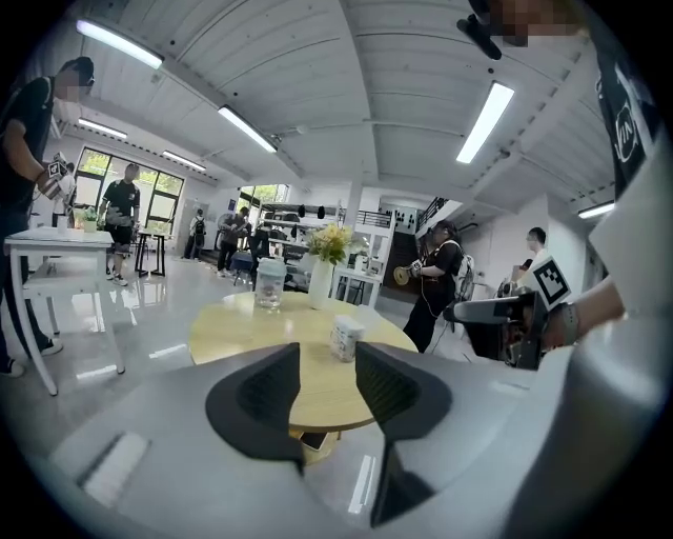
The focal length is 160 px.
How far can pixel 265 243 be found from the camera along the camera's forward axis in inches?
98.38

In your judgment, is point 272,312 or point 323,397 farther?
point 272,312

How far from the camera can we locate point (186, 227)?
394.7cm

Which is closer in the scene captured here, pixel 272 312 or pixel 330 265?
pixel 272 312

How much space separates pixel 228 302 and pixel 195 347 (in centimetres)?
23.6

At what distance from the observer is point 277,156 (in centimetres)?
282.0

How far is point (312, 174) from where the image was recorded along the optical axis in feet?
12.157

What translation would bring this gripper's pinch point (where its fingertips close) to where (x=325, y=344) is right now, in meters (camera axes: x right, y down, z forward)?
(-0.022, 0.122, 0.225)

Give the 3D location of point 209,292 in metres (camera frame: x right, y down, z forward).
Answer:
(-1.975, 0.410, 2.186)

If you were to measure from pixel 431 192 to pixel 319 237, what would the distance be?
3573 millimetres

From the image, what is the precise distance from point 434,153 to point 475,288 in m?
3.285

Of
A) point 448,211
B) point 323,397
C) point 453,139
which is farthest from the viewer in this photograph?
point 448,211

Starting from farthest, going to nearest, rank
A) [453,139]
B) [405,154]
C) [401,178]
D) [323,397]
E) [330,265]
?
[401,178] > [405,154] > [453,139] > [330,265] > [323,397]

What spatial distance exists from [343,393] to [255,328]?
0.796 feet

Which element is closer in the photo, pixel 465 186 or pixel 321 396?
pixel 321 396

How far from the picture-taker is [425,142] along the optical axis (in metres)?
1.853

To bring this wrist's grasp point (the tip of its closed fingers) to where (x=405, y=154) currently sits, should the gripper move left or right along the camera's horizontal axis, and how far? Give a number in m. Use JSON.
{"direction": "right", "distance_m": 1.285}

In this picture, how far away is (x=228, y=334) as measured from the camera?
285mm

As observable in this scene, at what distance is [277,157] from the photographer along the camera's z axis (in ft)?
9.323

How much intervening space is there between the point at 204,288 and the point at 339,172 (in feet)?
12.246

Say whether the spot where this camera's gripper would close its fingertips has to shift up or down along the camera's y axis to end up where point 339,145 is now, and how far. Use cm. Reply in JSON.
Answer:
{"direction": "up", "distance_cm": 226.2}

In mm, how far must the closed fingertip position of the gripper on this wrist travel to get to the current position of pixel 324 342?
265

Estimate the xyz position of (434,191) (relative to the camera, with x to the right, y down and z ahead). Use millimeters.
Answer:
(2203, -1621, 2840)

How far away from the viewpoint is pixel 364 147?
2398mm

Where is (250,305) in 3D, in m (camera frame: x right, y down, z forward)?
(-0.253, 0.122, 0.457)

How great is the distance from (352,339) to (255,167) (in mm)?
4866

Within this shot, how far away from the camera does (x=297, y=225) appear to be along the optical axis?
3.201m
